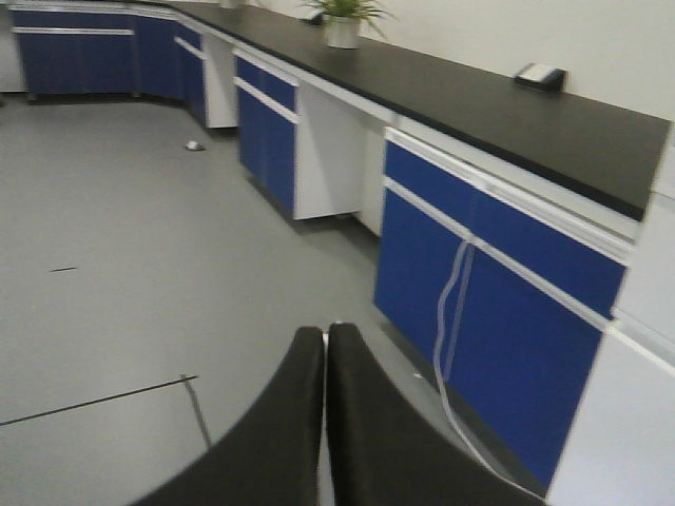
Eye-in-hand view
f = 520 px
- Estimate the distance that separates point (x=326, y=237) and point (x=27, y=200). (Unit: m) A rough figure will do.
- 1.42 m.
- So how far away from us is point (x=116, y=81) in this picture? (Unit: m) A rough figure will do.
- 4.06 m.
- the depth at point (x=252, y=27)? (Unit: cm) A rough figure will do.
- 281 cm.
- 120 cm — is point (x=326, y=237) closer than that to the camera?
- No.
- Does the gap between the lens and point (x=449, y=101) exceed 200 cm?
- No.
